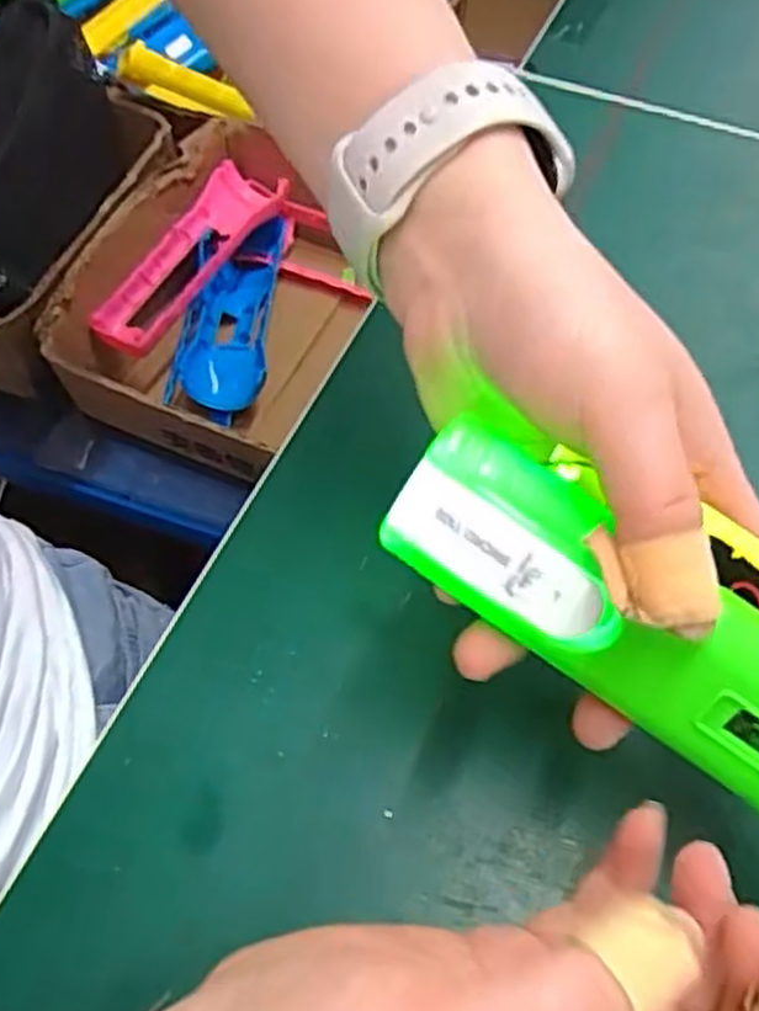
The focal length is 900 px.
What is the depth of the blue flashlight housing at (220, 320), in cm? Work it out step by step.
Edge pixels: (276, 215), (224, 426)
Actual size ~ 14.3 cm
Size in the image = sqrt((276 - 224)**2 + (426 - 215)**2) = 217 px
Distance = focal length * actual size / size in the image = 900 * 14.3 / 217 = 59.3 cm
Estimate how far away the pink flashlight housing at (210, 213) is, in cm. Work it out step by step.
Edge pixels: (283, 181), (119, 352)
Actual size ~ 15.4 cm
Size in the image = sqrt((283 - 119)**2 + (352 - 181)**2) = 237 px
Distance = focal length * actual size / size in the image = 900 * 15.4 / 237 = 58.5 cm
